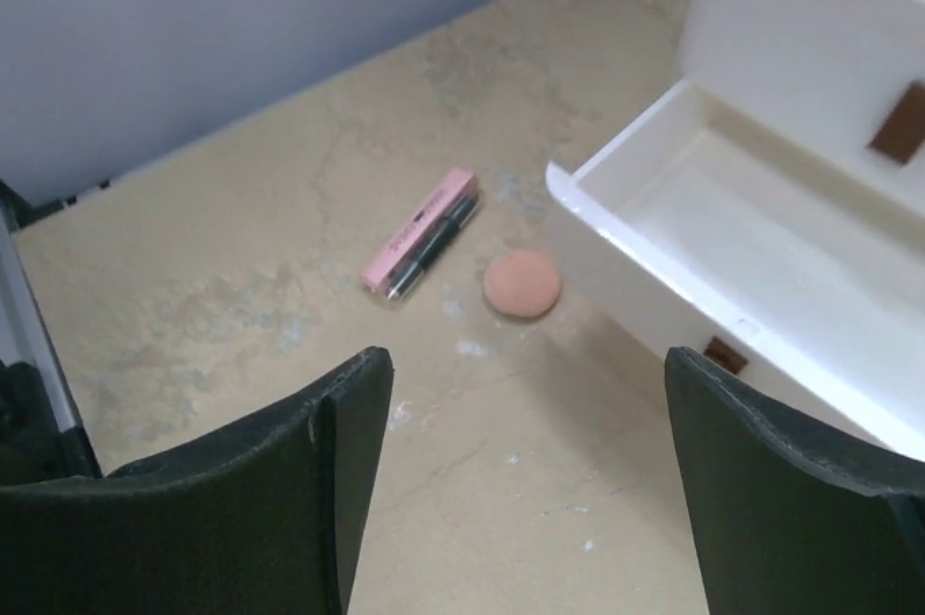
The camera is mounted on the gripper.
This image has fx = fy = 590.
Question: which way from the jaws is the open drawer at pixel (790, 261) in the image, right or left?
Answer: right

Question: Hey, how would you shift the open drawer at pixel (790, 261) so it ends up where the stick at pixel (420, 231) is? Use the camera's left/right, up/down and forward/back. In inches, please.
Answer: 10 to the left; 1 up; 4 forward

